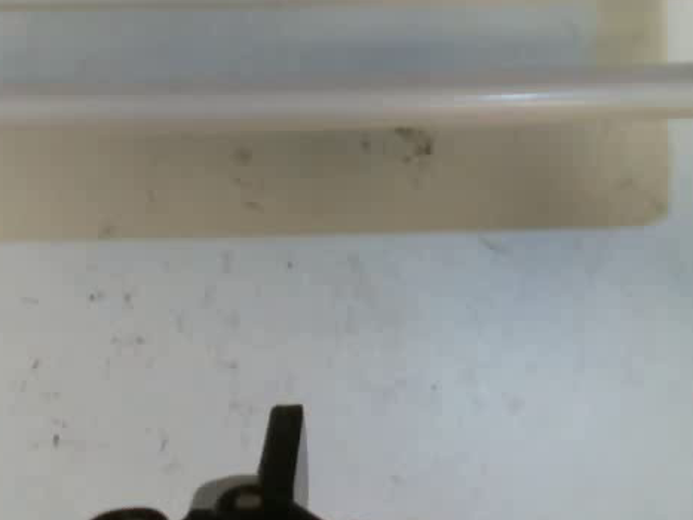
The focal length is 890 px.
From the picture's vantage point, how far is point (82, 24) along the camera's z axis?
40.9 cm

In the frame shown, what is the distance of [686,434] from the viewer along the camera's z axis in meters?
0.440

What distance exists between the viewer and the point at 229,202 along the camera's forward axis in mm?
423

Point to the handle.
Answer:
(306,101)

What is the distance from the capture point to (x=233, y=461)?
43.9 cm

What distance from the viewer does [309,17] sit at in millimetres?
410

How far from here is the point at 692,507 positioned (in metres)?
0.446

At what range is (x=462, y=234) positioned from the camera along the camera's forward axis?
1.392 feet

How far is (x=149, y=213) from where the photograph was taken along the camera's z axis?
42.4 cm
